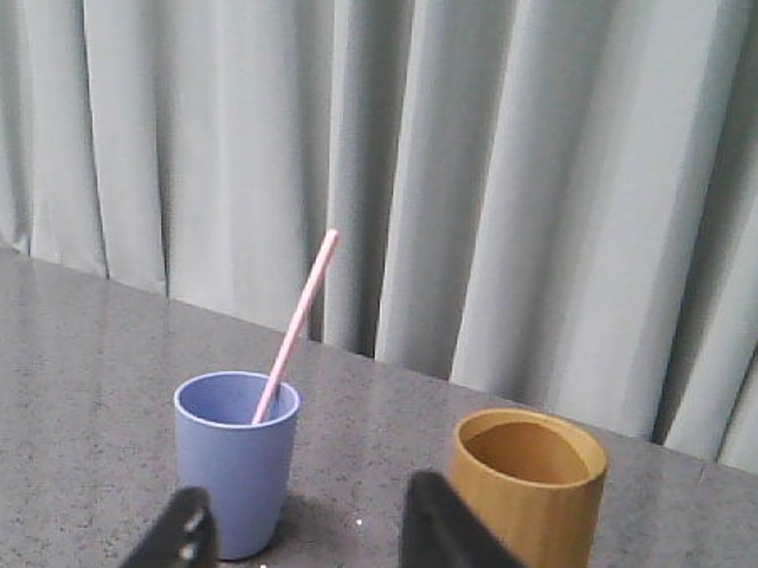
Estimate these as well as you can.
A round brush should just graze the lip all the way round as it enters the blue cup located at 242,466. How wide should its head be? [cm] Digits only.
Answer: 7.4
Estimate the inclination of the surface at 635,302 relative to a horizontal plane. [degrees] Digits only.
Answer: 88
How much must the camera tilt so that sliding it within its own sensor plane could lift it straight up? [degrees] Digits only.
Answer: 18
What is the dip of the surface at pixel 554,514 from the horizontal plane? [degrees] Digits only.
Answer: 87
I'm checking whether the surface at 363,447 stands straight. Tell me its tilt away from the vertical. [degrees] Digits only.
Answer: 90
